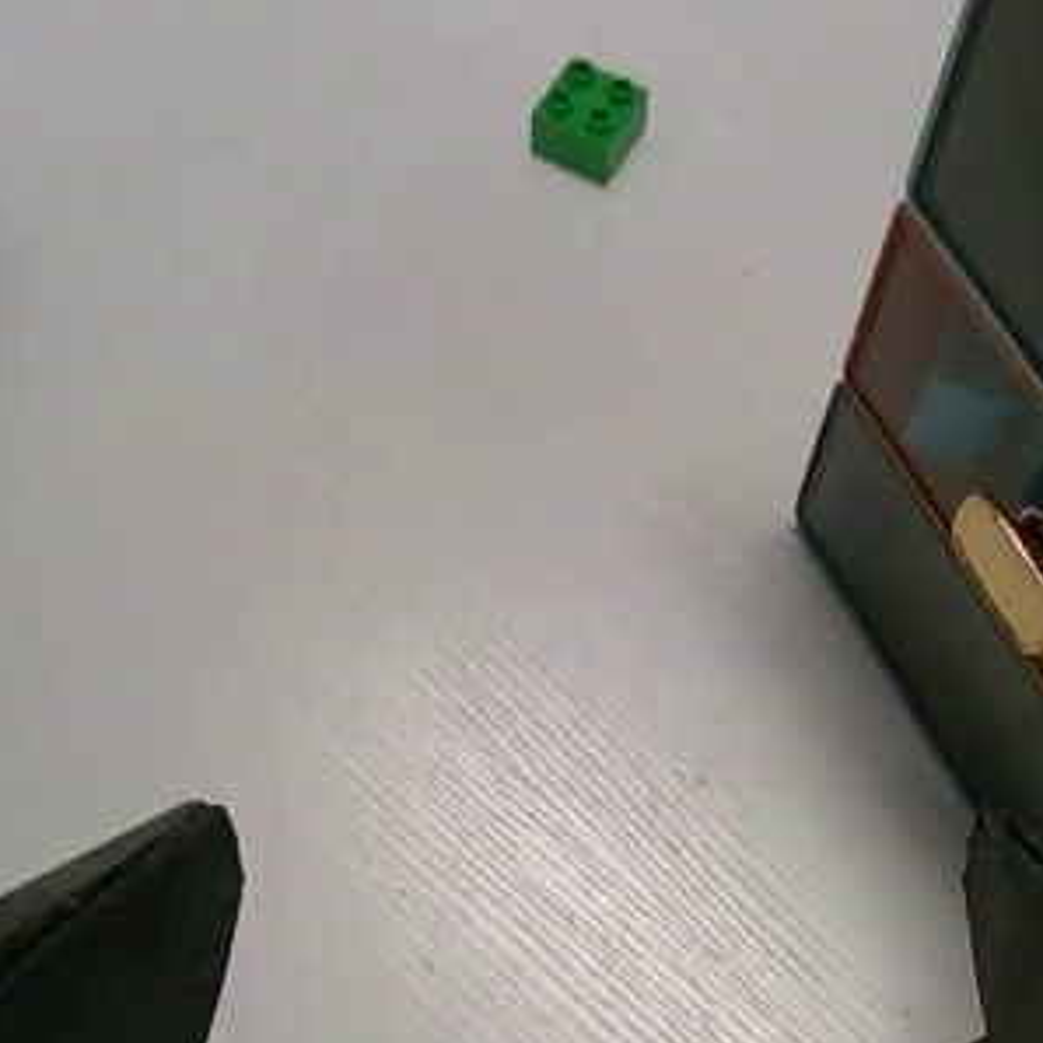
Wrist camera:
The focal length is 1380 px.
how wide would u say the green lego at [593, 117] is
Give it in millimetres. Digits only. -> 37
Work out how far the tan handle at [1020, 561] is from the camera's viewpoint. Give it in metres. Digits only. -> 0.307
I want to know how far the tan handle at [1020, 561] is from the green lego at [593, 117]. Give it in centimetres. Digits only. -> 27.1
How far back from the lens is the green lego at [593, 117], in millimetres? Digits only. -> 486
